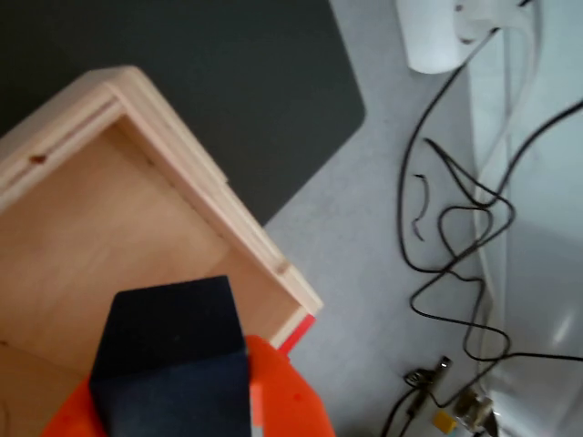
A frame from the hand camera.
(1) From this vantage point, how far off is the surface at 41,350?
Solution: Looks like 19.7 cm.
